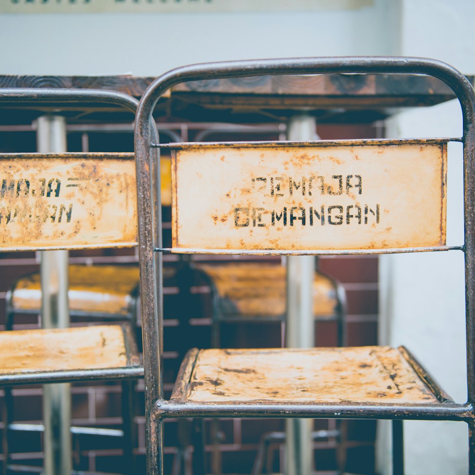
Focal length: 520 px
Question: Let me know the depth of the curved metal tube backrest at column 308, row 68.
Answer: Approx. 55.7 centimeters.

Question: Let me know the depth of the wooden plank at column 310, row 195.
Answer: Approx. 56.9 centimeters.

Question: Let me know the depth of the horizontal metal bar at column 316, row 411.
Answer: Approx. 57.6 centimeters.

Question: Let me know the depth of the chair seat at column 303, row 376.
Answer: Approx. 71.5 centimeters.

Question: Let me know the depth of the point at column 391, row 210.
Answer: Approx. 57.0 centimeters.

